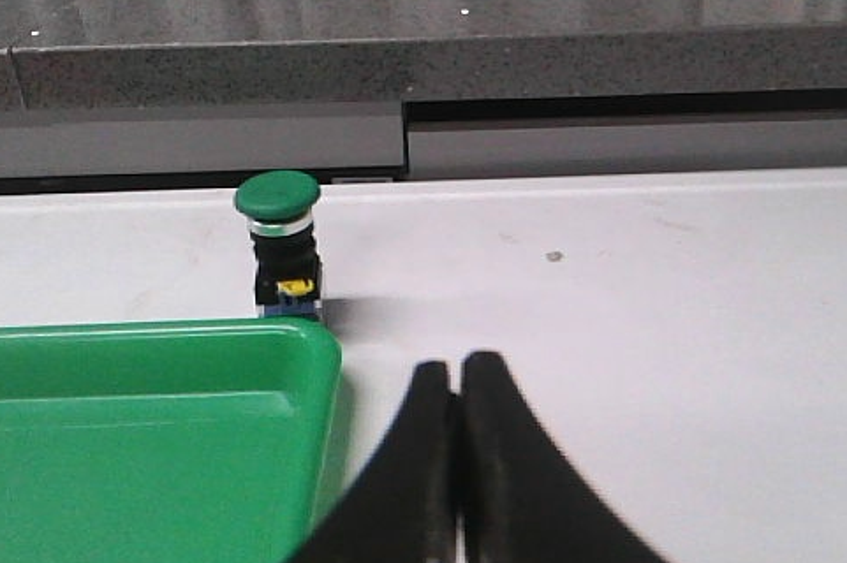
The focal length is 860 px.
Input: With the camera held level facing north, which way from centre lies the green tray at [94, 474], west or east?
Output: West
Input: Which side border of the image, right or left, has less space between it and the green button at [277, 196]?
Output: Left
